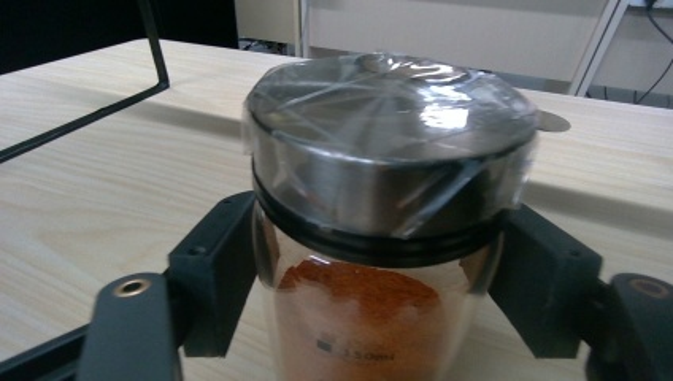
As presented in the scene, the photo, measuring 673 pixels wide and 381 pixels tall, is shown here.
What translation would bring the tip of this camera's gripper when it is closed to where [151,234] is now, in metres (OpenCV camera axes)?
(-0.125, 0.021, 0.104)

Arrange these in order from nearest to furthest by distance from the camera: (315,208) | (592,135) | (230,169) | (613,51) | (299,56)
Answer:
(315,208) < (230,169) < (592,135) < (613,51) < (299,56)

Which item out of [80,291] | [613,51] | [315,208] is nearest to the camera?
[315,208]

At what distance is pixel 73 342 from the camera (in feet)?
0.195

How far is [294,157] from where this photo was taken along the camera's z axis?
0.202 ft

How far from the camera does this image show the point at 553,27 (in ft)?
4.370

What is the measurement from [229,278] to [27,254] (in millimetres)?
200

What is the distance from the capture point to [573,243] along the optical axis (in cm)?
7.2

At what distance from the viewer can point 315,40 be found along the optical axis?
1.718m

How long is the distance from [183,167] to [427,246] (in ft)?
0.844

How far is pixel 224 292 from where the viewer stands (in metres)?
0.074

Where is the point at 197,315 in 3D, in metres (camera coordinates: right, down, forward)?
(-0.029, 0.026, 0.072)

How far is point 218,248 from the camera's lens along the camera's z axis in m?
0.071

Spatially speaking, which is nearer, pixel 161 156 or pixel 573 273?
pixel 573 273

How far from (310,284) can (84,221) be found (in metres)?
0.219

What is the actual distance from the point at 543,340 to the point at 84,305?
20.2 centimetres

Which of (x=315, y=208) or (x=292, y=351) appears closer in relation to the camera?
(x=315, y=208)

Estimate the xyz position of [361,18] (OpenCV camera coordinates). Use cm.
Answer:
(11.2, -78.9, 157.5)

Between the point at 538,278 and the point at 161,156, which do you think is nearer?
the point at 538,278

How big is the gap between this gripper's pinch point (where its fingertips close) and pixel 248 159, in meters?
0.199

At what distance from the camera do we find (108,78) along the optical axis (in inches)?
16.80

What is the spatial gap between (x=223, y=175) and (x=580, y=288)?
0.247m

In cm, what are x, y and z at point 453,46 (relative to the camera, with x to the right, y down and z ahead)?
(50.7, -62.6, 149.7)

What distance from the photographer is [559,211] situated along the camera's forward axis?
25.0 centimetres

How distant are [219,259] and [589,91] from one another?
1.824 m

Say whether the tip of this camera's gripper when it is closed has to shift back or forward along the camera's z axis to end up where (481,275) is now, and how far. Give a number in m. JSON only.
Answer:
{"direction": "back", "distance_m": 0.035}

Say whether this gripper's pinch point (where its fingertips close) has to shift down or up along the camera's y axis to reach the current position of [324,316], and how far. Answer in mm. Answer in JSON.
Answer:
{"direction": "down", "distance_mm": 21}
